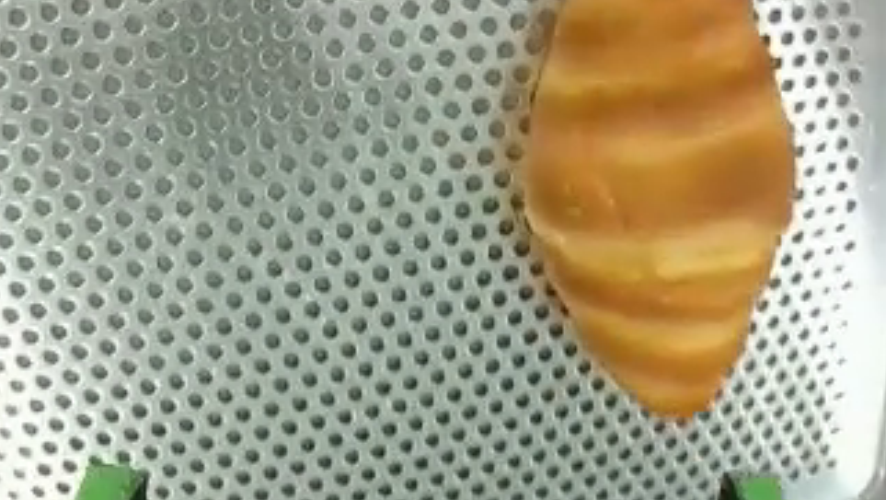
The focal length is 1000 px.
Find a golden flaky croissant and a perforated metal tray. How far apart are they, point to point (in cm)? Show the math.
Golden flaky croissant: at (658, 142), depth ≈ 22.9 cm
Perforated metal tray: at (45, 31), depth ≈ 23.2 cm
Difference in the image plane ≈ 15.1 cm
Depth difference = 23.2 - 22.9 = 0.3 cm
Distance = sqrt(difference in the image plane^2 + depth difference^2) = sqrt(15.1^2 + 0.3^2) = 15.1 cm
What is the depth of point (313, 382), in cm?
27.8
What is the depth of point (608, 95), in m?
0.233
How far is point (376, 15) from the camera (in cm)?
25.2
